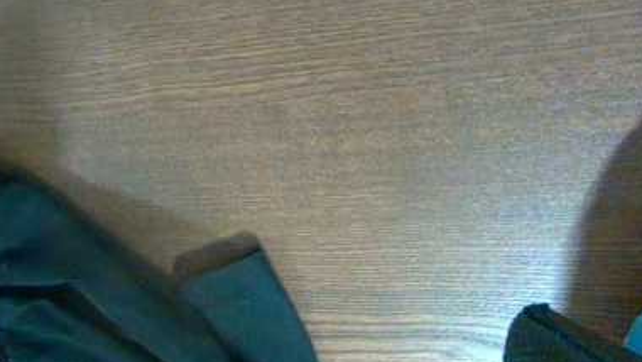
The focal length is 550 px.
The distance from the camera to the point at (419, 234) is 14 in.
The distance from the camera to the point at (107, 0) is 14 in.
The distance from the camera to the point at (190, 36) is 14 in.
The distance from the camera to the point at (331, 261) is 14 in.
The distance from the camera to the point at (603, 251) is 14 in.
The distance from the camera to the point at (49, 249) is 15 in.
Measured from the camera, the point at (533, 356) is 4 in away.
